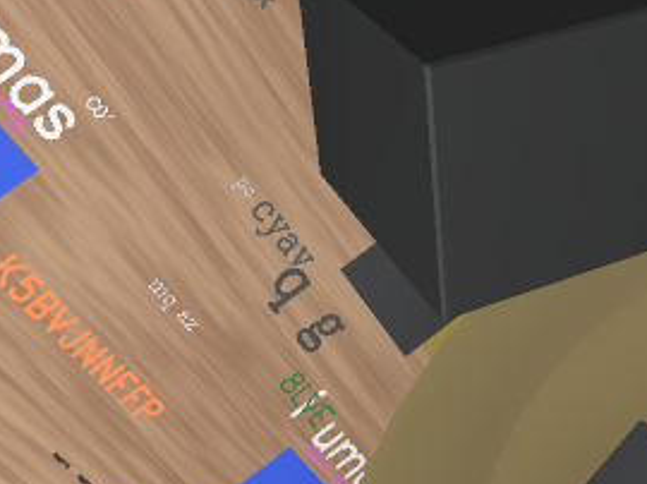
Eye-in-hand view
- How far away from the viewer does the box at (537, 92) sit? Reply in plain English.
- 21.5 cm or so.
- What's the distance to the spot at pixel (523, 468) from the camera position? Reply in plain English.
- Its depth is about 35.9 cm.
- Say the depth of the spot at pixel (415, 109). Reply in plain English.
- 21.4 cm from the camera.
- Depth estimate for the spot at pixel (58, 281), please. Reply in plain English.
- It's 27.6 cm away.
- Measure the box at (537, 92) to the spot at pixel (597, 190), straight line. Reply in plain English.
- Straight line: 2.8 cm.
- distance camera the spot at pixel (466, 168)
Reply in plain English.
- 21.7 cm or so.
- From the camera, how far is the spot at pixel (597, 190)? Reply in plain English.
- The depth is 23.1 cm.
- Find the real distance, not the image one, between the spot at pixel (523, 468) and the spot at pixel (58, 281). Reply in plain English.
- The distance is about 15.5 cm.
